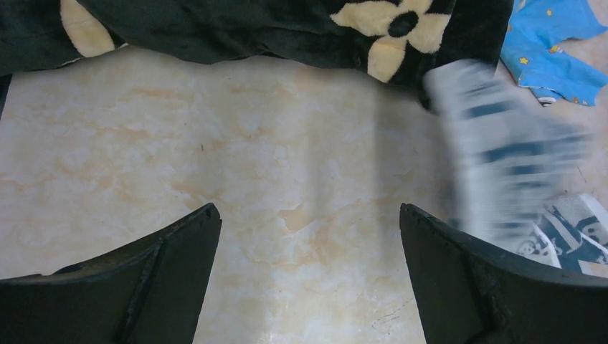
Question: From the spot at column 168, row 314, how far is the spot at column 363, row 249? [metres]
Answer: 0.292

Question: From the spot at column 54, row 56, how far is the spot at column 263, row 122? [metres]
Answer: 0.216

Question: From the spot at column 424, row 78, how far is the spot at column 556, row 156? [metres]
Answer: 0.254

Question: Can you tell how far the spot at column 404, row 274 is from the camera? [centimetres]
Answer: 36.6

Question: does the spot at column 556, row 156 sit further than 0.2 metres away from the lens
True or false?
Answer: true

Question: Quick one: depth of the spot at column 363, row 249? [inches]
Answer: 14.3

